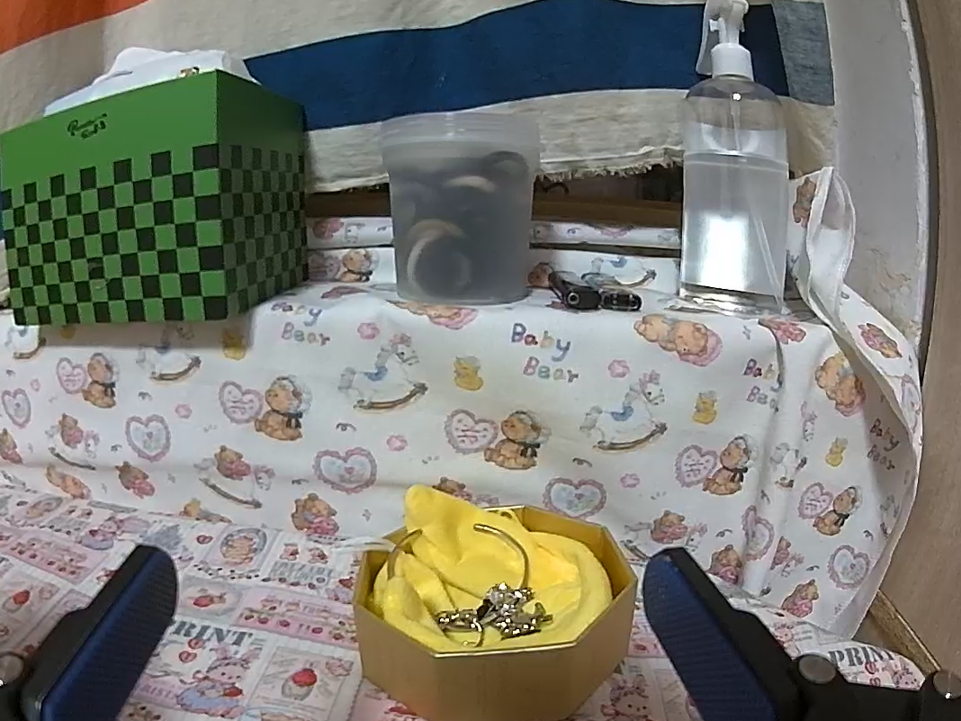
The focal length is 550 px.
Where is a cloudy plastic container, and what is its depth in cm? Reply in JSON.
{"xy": [462, 171], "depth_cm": 27.4}
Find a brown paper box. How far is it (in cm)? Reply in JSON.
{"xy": [538, 682], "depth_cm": 17.8}
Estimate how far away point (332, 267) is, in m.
0.392
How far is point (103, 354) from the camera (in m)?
0.316
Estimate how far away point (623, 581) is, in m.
0.214
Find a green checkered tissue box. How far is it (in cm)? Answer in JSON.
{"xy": [153, 203], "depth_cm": 25.7}
